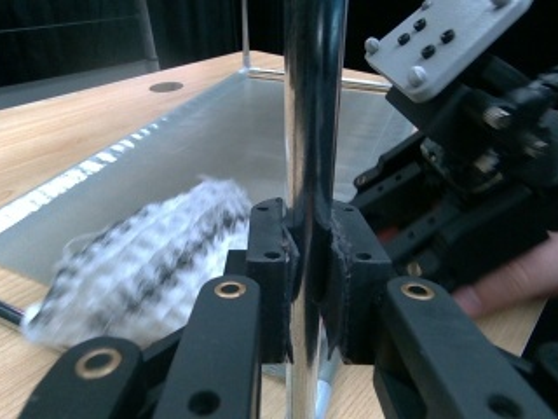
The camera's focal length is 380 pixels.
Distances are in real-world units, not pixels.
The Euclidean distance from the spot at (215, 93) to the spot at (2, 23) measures 1.484 m.
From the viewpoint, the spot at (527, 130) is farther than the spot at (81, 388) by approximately 0.069 m.
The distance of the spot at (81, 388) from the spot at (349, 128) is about 0.405 m.
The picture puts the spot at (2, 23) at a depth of 1.455 m.
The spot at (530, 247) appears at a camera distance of 0.148 m.
